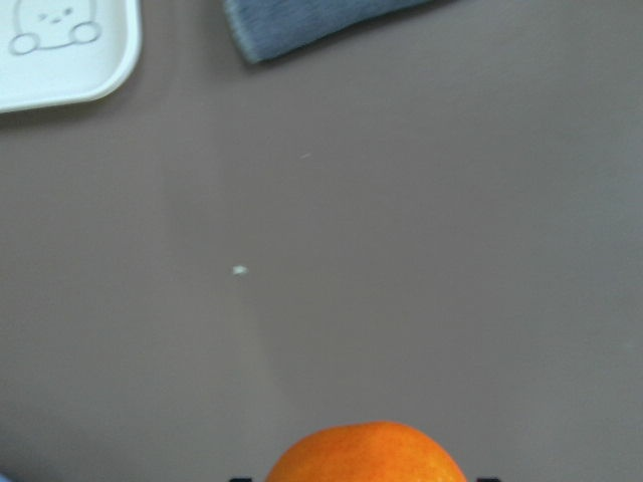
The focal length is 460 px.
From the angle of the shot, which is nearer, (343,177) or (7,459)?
(343,177)

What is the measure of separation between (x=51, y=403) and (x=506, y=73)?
31.7 cm

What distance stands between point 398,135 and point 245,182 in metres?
0.09

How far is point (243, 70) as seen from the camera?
260 mm

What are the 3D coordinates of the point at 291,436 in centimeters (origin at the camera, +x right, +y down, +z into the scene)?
(-1.7, 10.8, 25.5)

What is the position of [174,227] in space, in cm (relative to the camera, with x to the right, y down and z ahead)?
(-8.6, -0.7, 26.8)

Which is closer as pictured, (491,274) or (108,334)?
(491,274)

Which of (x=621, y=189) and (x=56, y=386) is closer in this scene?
(x=621, y=189)

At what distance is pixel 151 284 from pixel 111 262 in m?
0.03

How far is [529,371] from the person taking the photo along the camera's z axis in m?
0.23

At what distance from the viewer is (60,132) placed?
281 millimetres

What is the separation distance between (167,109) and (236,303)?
11.9 centimetres

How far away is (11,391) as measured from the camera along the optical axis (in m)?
0.29

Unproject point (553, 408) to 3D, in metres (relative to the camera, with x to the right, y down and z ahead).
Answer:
(0.113, 0.083, 0.227)

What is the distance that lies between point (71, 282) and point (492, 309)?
241 mm

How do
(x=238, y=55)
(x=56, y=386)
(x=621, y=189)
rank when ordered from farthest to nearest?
(x=56, y=386), (x=238, y=55), (x=621, y=189)

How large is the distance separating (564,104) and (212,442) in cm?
25.8

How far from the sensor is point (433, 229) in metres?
0.24

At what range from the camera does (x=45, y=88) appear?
0.28 meters

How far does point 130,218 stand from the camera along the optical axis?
273 millimetres

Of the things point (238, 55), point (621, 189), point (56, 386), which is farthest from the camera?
point (56, 386)

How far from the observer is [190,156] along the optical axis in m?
0.27

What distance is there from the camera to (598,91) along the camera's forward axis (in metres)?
0.22
